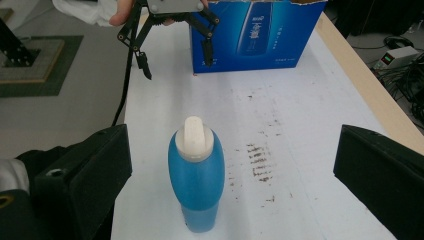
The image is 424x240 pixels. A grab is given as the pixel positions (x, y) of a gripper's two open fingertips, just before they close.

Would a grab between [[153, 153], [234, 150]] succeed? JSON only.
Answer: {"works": true}

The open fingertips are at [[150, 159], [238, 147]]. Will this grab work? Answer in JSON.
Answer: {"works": true}

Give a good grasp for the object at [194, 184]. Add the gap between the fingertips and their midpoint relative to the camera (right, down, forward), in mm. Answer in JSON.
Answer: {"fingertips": [[157, 158], [230, 155]], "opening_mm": 66, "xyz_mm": [-15, 33, 194]}

